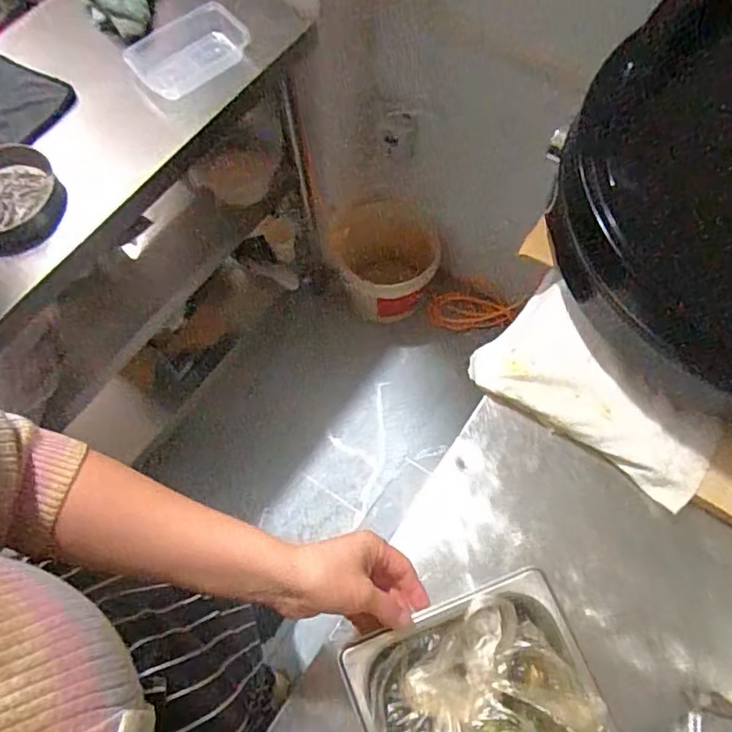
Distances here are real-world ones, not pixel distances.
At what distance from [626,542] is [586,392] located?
149 mm

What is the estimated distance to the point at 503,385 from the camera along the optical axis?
1.927ft

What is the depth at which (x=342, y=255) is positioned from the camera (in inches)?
53.79

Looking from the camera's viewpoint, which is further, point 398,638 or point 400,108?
point 400,108

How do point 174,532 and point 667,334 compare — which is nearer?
point 174,532

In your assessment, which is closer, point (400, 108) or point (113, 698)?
point (113, 698)

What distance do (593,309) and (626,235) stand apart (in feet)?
0.26

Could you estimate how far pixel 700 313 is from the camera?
56.6 cm

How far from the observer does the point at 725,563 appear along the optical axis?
1.733ft

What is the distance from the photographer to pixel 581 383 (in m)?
0.58

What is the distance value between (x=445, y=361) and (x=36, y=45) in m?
1.02

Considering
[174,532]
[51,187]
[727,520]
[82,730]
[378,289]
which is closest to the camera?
[82,730]

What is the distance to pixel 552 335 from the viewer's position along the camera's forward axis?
1.976 feet

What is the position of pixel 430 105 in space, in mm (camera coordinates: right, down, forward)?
(116, -471, 1064)

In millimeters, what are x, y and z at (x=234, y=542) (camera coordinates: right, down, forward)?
(-89, 119, 371)

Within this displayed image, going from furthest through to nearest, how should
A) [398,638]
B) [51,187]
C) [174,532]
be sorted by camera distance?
[51,187] → [398,638] → [174,532]

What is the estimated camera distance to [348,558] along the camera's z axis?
0.39m

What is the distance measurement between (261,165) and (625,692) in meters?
0.94

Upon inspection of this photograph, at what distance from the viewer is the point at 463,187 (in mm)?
1228

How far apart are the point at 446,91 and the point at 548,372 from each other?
0.66 metres

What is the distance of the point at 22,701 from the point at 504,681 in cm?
33.3

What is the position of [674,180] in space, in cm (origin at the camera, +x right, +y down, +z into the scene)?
(29.1, -17.4, 55.5)

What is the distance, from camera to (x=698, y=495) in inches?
21.40
